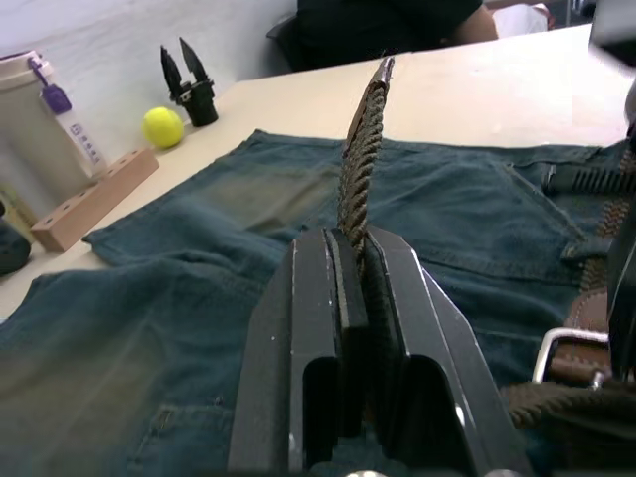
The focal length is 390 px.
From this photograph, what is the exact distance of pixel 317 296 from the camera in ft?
0.22

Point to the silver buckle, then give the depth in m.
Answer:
(562,343), 0.174 m

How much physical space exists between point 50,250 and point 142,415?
32.0 centimetres

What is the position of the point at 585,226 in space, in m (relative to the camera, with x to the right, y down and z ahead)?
(0.173, -0.007, 0.246)

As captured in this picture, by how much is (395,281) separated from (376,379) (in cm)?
1.7

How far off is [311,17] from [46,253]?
78.6 cm

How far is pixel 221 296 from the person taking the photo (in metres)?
0.29

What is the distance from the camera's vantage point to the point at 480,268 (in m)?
0.25

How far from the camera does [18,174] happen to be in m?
0.50

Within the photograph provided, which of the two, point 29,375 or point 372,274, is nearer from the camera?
point 372,274

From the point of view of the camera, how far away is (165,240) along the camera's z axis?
1.250 feet

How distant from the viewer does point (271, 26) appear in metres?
0.98

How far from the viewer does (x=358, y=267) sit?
0.257ft

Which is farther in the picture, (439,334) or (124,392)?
(124,392)

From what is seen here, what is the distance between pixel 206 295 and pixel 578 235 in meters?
0.26

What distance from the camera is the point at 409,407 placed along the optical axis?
63 millimetres

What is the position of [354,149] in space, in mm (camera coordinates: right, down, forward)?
(10, -22, 100)

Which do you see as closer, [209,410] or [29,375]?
[209,410]
